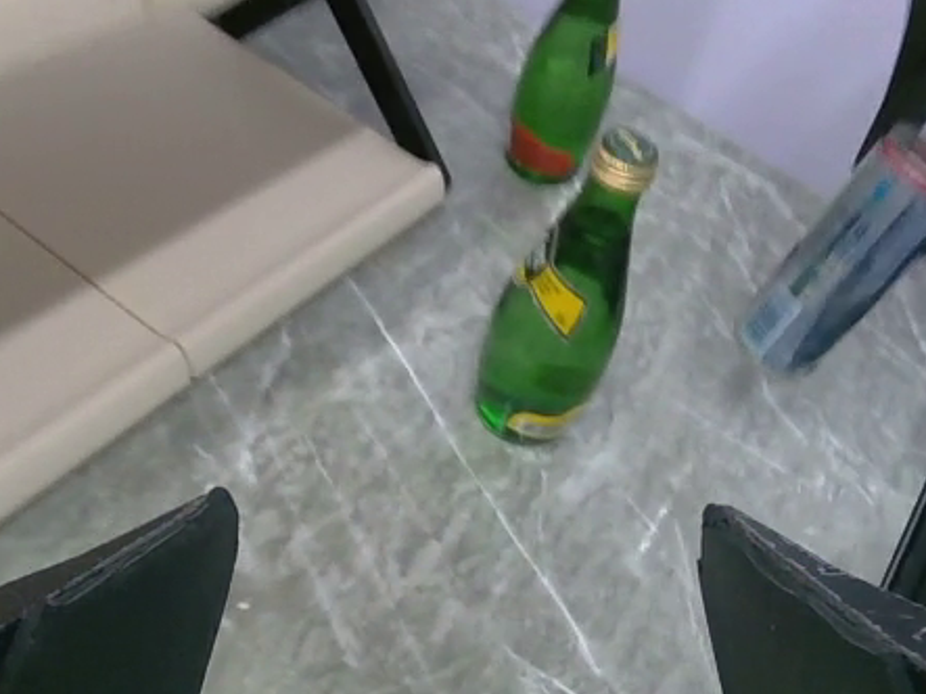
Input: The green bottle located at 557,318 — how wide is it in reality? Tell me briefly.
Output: 5.4cm
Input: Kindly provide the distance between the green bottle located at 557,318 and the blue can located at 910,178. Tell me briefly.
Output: roughly 17.2cm
